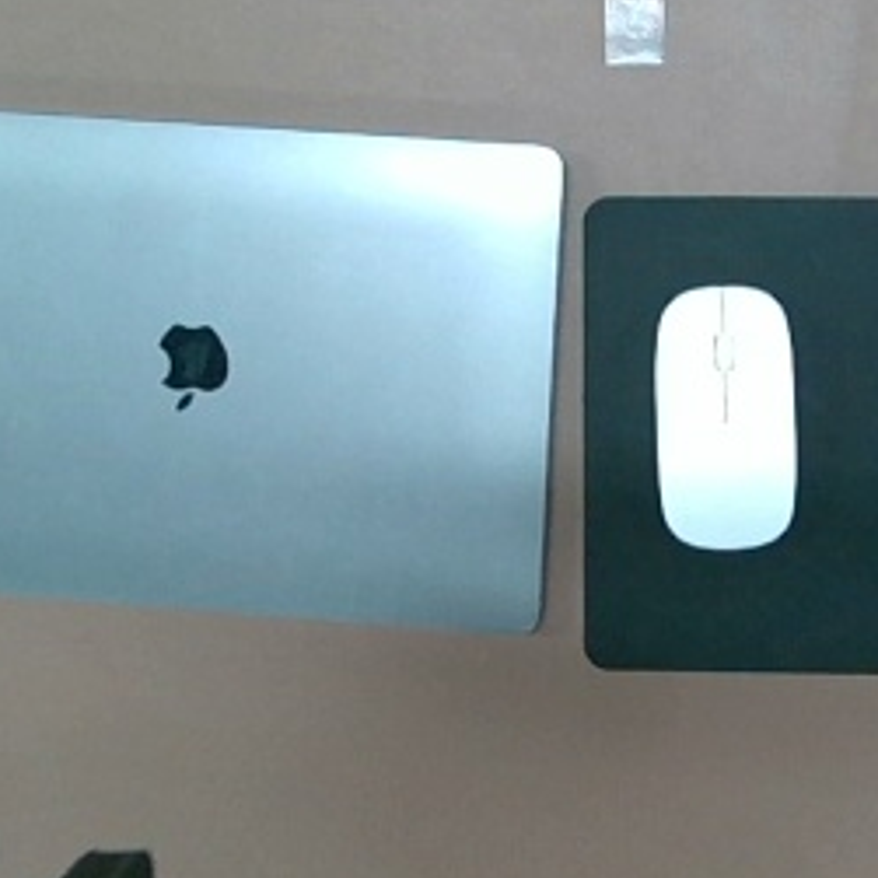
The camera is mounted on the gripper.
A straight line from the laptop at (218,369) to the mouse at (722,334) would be 216 mm long.
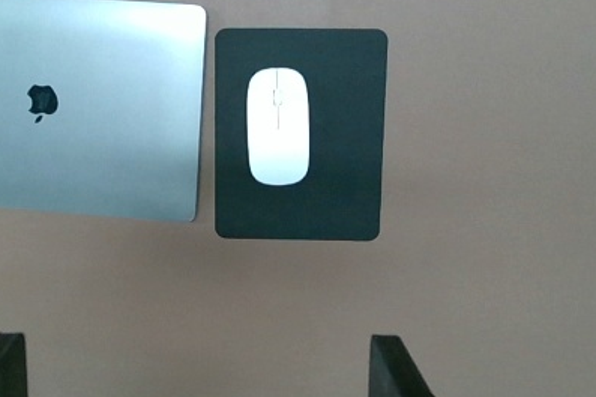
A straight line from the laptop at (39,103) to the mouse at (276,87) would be 230 mm long.
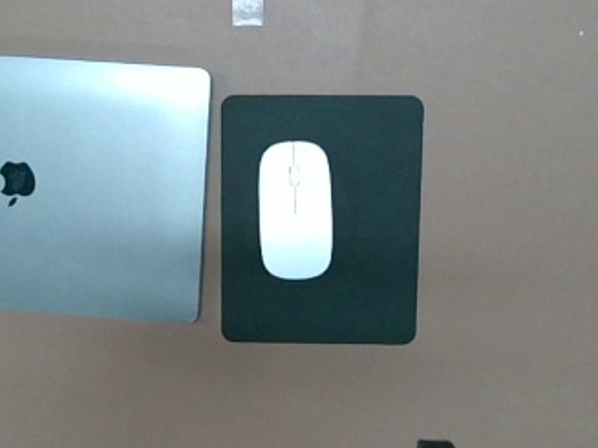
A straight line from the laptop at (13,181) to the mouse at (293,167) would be 230 mm long.
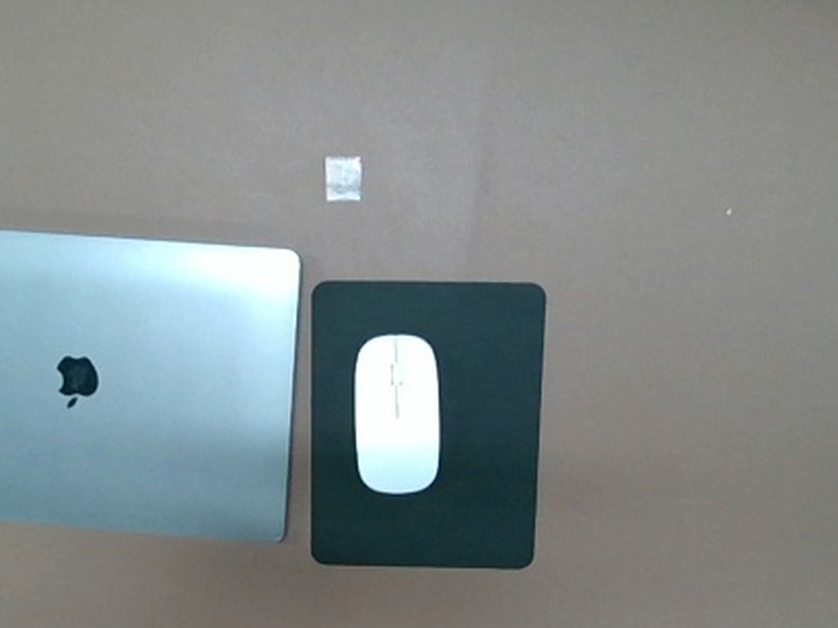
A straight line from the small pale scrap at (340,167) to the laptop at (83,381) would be 236 mm long.
